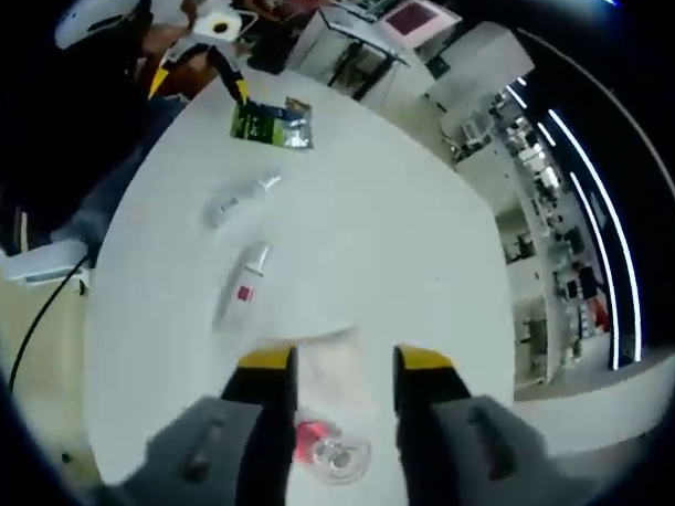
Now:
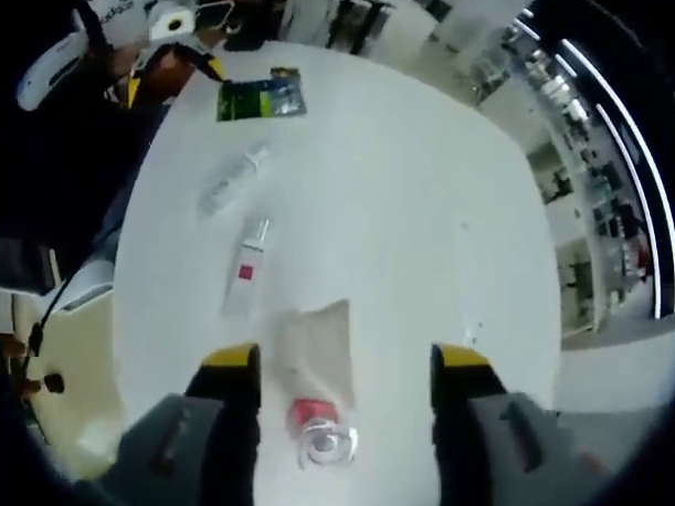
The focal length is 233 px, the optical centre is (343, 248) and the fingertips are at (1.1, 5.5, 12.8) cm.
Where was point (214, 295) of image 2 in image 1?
[208, 311]
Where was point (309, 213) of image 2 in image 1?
[307, 247]
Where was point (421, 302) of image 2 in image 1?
[394, 339]
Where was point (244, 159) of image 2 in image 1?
[255, 182]
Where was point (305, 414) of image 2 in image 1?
[312, 433]
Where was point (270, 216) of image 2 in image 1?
[271, 242]
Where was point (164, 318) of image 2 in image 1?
[149, 323]
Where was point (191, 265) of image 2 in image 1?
[186, 275]
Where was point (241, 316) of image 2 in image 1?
[235, 334]
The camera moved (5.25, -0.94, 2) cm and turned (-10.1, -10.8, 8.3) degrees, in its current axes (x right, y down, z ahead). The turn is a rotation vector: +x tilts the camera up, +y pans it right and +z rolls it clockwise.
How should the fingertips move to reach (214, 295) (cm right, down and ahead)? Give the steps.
In image 1: (208, 311)
Lens distortion: noticeable, but triangulation still works here
Without the rotation = (208, 311) rotated by (10.1, 10.8, -8.3) degrees = (271, 279)
Shift in x = 271 − 214 = 57 px
Pixels from centre = 271 − 343 = -72 px
Depth = (focal length × move right − pixels from centre × move ahead) / shift = (233 × 5.25 − (-72) × 2) / 57 = (1223.25 − (-144)) / 57 = 1367.25 / 57 = 24.0 cm
Right of the camera ≈ -15.2 cm
Down from the camera ≈ 5.6 cm
Offset = (right, down, depth) − fingertips = (-15.2, 5.6, 24.0) − (1.1, 5.5, 12.8) = (-16.3, 0.1, 11.2) cm
Between the fingers? no
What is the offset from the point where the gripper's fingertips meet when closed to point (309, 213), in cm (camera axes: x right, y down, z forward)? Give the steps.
In image 1: (307, 247)
Lens distortion: small
Without the rotation = (307, 247) rotated by (10.1, 10.8, -8.3) degrees = (348, 208)
Shift in x = 348 − 309 = 39 px
Pixels from centre = 348 − 343 = 5 px
Depth = (focal length × move right − pixels from centre × move ahead) / shift = (233 × 5.25 − 5 × 2) / 39 = (1223.25 − 10) / 39 = 1213.25 / 39 = 31.1 cm
Right of the camera = (x − centre x) × depth / focal length = (309 − 343) × 31.1 / 233 = -4.5 cm
Down from the camera = (y − centre y) × depth / focal length = (213 − 248) × 31.1 / 233 = -4.7 cm
Offset = (right, down, depth) − fingertips = (-4.5, -4.7, 31.1) − (1.1, 5.5, 12.8) = (-5.6, -10.2, 18.3) cm
Between the fingers? no
